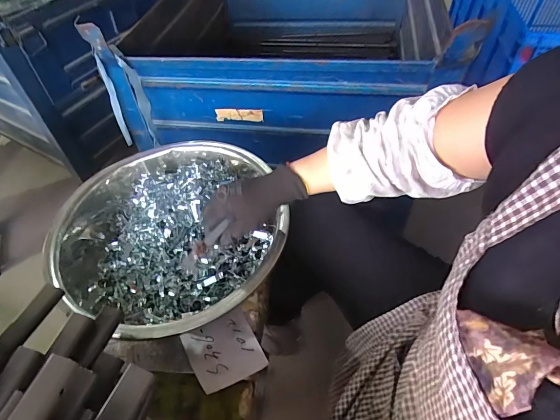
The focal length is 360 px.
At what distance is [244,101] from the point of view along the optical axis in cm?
89.0

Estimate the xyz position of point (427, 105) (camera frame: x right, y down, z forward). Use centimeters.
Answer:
(16.4, -11.6, 41.1)

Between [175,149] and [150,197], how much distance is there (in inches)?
5.63

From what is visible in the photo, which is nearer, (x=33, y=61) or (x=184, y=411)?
(x=184, y=411)

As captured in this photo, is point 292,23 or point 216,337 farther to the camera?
point 292,23

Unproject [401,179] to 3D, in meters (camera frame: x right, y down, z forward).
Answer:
(0.148, -0.038, 0.451)

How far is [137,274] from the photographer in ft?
1.71

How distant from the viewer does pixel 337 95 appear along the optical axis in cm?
83.0

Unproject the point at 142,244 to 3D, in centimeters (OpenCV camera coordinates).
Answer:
(-21.7, 5.5, 54.3)

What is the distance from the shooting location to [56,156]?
1.44 metres

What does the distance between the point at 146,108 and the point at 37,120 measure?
2.137 feet

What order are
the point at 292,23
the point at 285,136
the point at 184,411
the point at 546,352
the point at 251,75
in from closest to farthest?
the point at 546,352 → the point at 184,411 → the point at 251,75 → the point at 285,136 → the point at 292,23

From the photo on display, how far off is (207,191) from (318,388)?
733 mm

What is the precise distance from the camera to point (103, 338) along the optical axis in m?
0.39

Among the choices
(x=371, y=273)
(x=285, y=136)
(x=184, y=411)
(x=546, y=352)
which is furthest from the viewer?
(x=285, y=136)

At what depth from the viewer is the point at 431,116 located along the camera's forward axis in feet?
1.31

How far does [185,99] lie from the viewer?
0.89 m

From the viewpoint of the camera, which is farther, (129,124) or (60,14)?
(60,14)

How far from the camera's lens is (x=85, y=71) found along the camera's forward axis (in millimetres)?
1305

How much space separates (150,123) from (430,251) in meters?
0.78

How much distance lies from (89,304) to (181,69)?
56.6cm

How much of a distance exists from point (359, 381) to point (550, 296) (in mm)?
319

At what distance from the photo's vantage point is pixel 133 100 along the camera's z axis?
0.90 m
